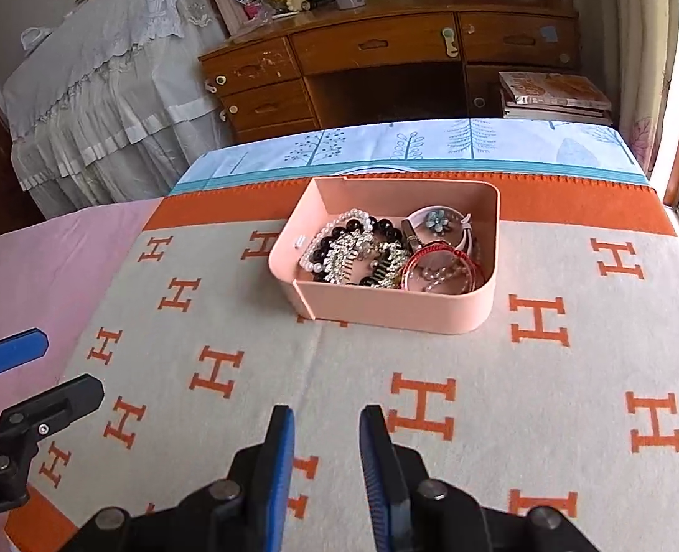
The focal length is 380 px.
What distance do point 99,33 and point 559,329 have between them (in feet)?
5.849

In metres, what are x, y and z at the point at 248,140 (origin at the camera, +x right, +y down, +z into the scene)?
(-0.341, -0.523, 1.360)

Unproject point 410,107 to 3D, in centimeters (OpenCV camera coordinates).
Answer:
(28.5, -67.8, 140.9)

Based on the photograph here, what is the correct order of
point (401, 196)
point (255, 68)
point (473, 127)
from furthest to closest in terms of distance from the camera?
1. point (255, 68)
2. point (473, 127)
3. point (401, 196)

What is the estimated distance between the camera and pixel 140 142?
1316 mm

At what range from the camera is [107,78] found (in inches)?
46.08

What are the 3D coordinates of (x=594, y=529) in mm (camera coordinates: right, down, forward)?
(159, 147, 153)

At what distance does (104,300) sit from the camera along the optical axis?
42.6 centimetres

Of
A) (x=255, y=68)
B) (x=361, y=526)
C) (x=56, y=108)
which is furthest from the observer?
(x=56, y=108)

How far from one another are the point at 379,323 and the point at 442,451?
0.362 feet

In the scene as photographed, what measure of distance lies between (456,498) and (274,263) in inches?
10.16

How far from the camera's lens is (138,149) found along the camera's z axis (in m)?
1.358

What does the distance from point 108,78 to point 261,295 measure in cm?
143.5

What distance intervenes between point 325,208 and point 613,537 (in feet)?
1.245

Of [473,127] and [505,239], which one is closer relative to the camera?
[505,239]

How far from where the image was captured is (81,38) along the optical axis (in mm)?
1145

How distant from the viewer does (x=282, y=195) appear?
1.483 feet

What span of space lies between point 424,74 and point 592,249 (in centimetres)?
120.8

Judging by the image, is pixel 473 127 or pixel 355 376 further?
pixel 473 127

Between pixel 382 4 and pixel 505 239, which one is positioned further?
pixel 382 4

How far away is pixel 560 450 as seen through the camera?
0.638ft

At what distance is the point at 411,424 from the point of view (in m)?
0.236

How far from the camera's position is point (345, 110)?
133.8 centimetres
